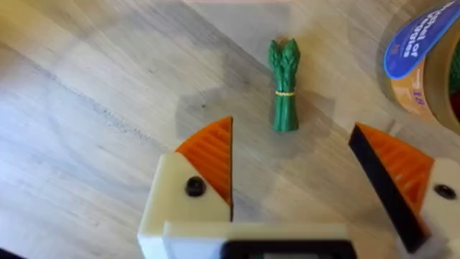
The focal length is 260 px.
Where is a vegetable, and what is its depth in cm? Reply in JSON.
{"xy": [283, 85], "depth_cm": 28.2}
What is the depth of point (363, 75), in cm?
30.9
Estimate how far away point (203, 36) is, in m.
0.288
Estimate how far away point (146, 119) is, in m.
0.300
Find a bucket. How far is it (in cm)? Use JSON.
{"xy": [424, 61], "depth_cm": 23.8}
